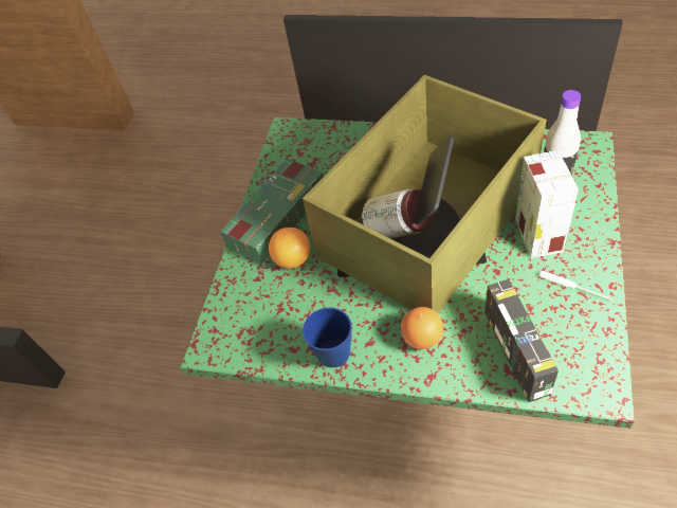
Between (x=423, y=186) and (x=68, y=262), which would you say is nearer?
(x=423, y=186)

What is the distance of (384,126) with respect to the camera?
3.982 feet

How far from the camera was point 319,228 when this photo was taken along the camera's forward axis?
1.15m

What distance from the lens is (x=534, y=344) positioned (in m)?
0.98

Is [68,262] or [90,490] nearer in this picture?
[90,490]

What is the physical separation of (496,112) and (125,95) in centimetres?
191.6

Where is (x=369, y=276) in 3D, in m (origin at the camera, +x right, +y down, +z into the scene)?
(0.056, 0.041, 1.158)

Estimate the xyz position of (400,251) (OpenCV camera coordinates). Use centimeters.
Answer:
(9.8, -0.4, 102.4)

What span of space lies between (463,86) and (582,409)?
2.929 ft

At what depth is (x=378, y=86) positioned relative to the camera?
1652mm

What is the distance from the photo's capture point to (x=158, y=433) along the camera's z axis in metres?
1.87

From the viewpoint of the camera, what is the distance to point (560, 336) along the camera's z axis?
1.08 metres

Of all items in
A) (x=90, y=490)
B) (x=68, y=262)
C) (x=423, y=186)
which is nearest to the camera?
(x=423, y=186)

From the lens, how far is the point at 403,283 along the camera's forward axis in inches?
43.03

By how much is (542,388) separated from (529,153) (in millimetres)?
426

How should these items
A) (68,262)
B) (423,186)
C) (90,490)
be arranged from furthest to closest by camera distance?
1. (68,262)
2. (90,490)
3. (423,186)

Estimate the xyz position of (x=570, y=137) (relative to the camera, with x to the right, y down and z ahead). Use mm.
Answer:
(412, -207, 1135)

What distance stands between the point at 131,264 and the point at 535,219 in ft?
5.15

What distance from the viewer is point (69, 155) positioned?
2657mm

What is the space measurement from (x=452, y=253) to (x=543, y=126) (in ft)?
1.02

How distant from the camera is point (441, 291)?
3.585 feet

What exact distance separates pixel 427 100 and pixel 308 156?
28.8 cm
